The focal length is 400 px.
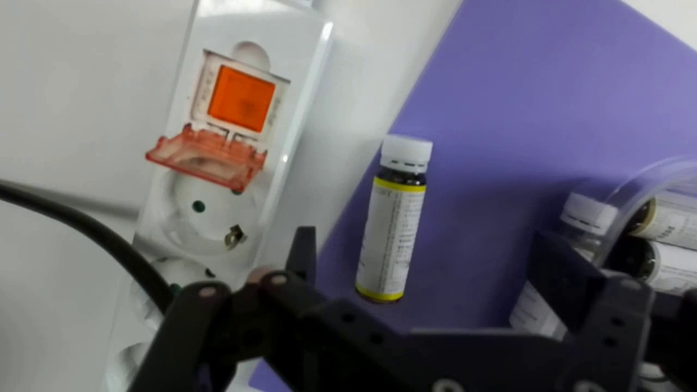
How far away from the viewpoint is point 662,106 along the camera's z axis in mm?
189

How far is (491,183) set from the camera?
0.197 m

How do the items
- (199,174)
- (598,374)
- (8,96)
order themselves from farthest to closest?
(8,96), (199,174), (598,374)

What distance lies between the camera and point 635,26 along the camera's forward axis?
0.591 ft

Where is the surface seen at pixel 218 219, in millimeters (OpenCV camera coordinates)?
(-59, 9, 177)

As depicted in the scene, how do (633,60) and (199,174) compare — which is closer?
(199,174)

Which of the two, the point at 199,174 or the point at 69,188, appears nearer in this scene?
the point at 199,174

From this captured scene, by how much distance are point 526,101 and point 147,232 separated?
176 millimetres

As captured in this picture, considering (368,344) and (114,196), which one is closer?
(368,344)

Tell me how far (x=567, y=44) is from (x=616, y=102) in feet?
0.121

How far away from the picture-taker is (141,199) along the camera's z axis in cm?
19.6

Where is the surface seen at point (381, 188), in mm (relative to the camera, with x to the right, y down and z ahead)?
(13, -4, 172)

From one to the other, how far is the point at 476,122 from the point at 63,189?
0.201 meters

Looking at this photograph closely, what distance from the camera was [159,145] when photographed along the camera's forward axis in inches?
5.14

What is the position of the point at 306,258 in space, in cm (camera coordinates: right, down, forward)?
(-1.4, 2.0, 13.0)

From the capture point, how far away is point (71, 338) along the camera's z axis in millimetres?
216

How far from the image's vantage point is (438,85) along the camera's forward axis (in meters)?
0.185

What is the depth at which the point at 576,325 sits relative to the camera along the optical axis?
13.1 centimetres

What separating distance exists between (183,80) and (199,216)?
2.35 inches

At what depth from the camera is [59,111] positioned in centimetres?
18.4

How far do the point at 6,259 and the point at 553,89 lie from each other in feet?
0.928

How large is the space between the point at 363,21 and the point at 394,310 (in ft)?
0.474

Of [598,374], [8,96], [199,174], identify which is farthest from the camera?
[8,96]
